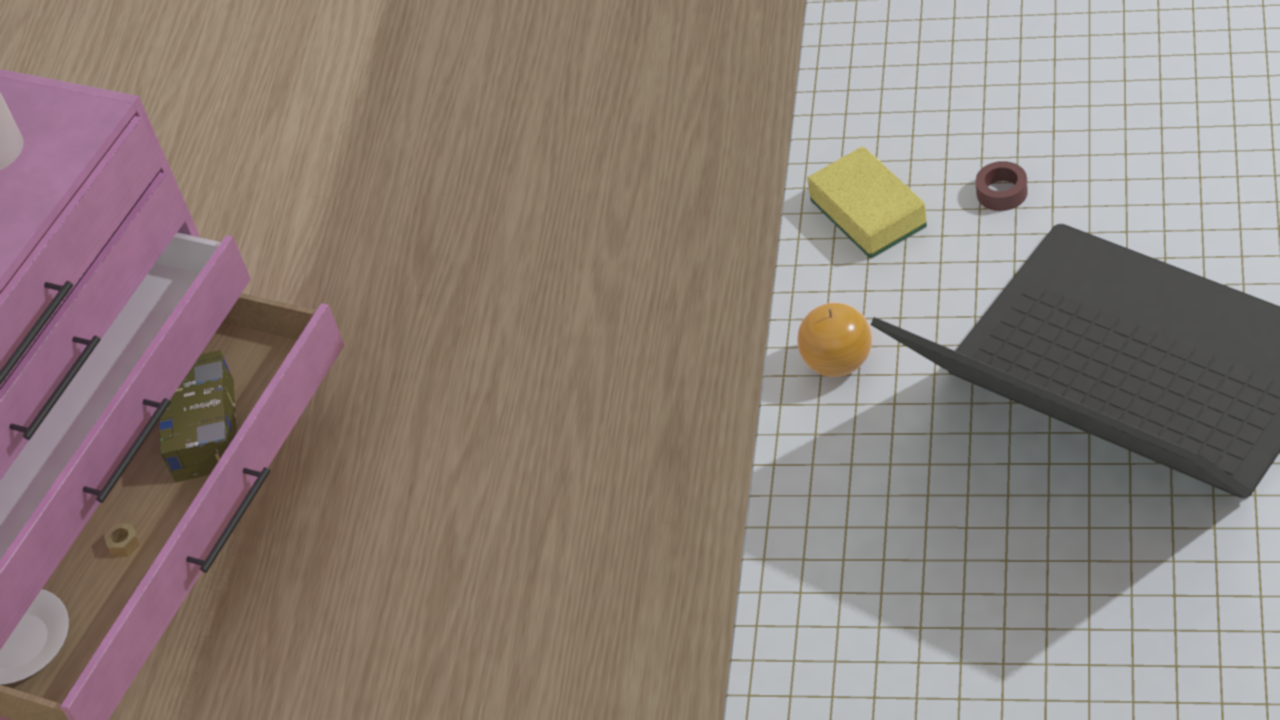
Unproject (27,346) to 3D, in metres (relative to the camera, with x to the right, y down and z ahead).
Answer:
(-0.746, -0.016, 2.880)

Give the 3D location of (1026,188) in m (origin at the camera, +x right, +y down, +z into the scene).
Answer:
(0.373, -0.166, 2.281)

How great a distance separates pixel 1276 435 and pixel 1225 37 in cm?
52.6

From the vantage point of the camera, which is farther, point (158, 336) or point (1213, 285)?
point (158, 336)

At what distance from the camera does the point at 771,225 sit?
11.382 ft

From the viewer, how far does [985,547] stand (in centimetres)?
202.9

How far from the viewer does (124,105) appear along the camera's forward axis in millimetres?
3057

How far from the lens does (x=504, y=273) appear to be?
11.461 ft

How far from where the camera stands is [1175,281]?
2174 mm

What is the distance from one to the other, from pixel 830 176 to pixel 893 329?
0.356m

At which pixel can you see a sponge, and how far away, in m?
(867, 202), 2.274 m

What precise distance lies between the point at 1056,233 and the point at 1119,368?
178 mm

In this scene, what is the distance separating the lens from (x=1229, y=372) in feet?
6.873

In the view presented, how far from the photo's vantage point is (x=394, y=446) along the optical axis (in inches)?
130.21

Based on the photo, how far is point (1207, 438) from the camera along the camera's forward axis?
2052 mm

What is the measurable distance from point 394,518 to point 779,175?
2.613 ft

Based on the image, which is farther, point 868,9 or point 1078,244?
point 868,9

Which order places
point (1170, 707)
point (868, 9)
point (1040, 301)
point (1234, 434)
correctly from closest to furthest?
1. point (1170, 707)
2. point (1234, 434)
3. point (1040, 301)
4. point (868, 9)
